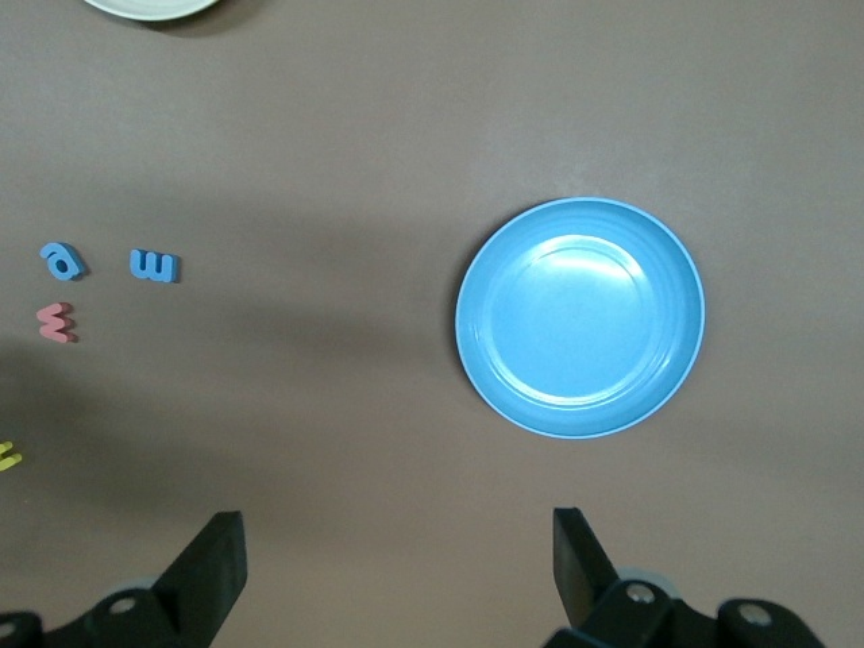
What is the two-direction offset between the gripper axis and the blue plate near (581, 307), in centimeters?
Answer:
Shift 13.4 cm to the right and 4.4 cm up.
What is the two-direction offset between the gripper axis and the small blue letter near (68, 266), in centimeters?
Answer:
Shift 30.5 cm to the left and 7.8 cm up.
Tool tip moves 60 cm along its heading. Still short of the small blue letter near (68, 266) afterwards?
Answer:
no
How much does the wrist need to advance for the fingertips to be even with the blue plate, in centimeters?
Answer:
Roughly 27.4 cm ahead of the tips.
